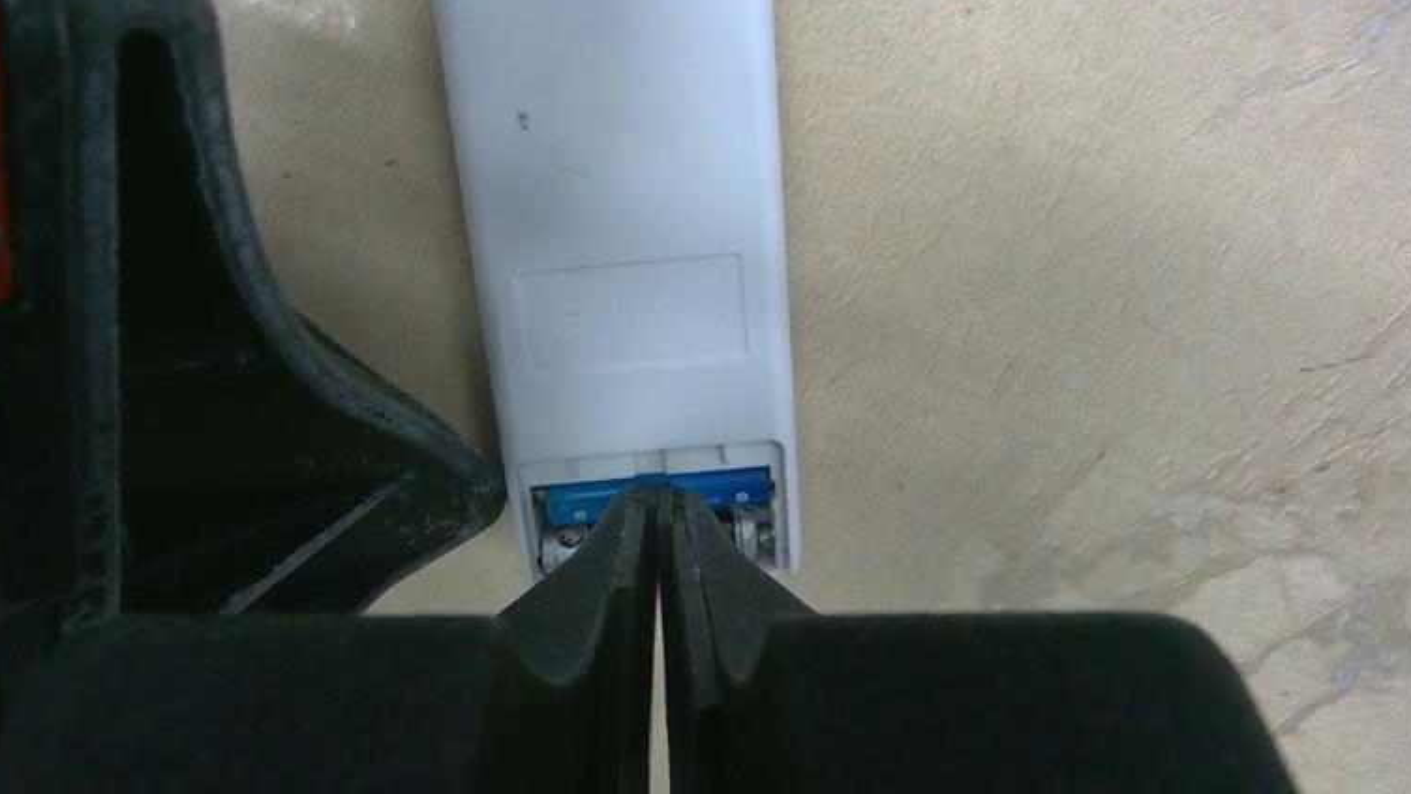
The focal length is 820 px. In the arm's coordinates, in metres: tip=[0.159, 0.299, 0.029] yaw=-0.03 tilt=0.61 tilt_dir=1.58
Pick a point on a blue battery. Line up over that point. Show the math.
Blue battery: pixel (734, 488)
Going straight down, the gripper lands at: (662, 466)
Offset right in the picture ≈ 0.014 m
Offset up in the picture ≈ 0.001 m
Picture right, in the arm's axes = (cos(yaw), sin(yaw)) = (cos(-0.03), sin(-0.03)) = (1.000, -0.030)
Picture up, in the arm's axes = (-sin(yaw), cos(yaw)) = (0.030, 1.000)
Move = offset right × picture right + offset up × picture up = 0.014 × (1.000, -0.030) + 0.001 × (0.030, 1.000) = (0.014, 0.001) m
Goal = tip + move = (0.159, 0.299) + (0.014, 0.001) = (0.173, 0.300) m
Length of the move = √(0.014² + 0.001²) = 0.014 m
Lined up to begin with (within 0.02 m)? 0.014 < 0.02, so yes
